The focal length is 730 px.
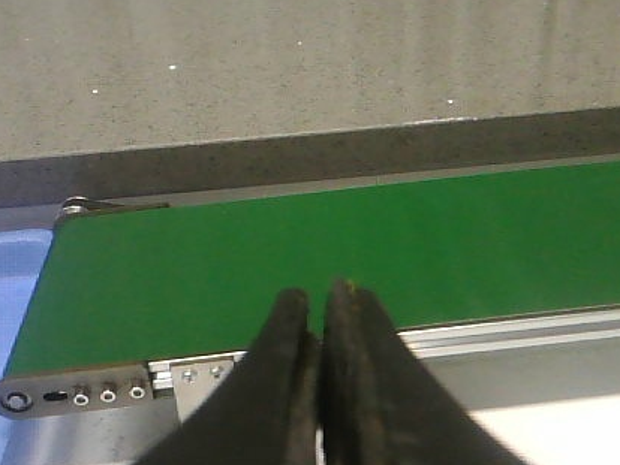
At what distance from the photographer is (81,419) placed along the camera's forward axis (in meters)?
0.456

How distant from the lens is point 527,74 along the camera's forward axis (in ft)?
2.006

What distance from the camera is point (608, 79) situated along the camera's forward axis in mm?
590

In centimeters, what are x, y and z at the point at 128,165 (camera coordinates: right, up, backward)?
(-13.5, 5.0, -54.9)

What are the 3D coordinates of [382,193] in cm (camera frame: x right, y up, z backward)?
(5.1, 2.7, -51.4)

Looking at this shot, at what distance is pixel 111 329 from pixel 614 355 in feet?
1.015

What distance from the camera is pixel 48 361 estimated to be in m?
0.401

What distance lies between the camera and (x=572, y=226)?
1.539ft

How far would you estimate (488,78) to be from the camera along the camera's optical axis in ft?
1.993

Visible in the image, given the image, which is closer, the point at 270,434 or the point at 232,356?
the point at 270,434

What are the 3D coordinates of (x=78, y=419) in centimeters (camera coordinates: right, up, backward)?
(-13.8, -11.1, -45.6)

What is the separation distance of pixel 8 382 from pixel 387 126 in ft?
1.008

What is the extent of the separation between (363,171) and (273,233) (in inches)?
4.62

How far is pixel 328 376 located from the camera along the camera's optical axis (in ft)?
0.380

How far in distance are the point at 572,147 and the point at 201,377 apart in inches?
13.54

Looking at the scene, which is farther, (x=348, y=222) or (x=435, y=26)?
(x=435, y=26)

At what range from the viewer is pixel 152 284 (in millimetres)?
450

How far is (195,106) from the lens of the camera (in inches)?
23.40

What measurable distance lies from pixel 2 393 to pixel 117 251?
0.117 metres

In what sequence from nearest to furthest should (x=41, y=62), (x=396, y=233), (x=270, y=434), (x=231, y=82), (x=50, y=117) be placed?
(x=270, y=434) < (x=396, y=233) < (x=50, y=117) < (x=231, y=82) < (x=41, y=62)

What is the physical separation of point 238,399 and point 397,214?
413 mm

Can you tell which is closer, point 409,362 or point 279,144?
point 409,362

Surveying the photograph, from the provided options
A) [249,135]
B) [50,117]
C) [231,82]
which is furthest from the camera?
[231,82]
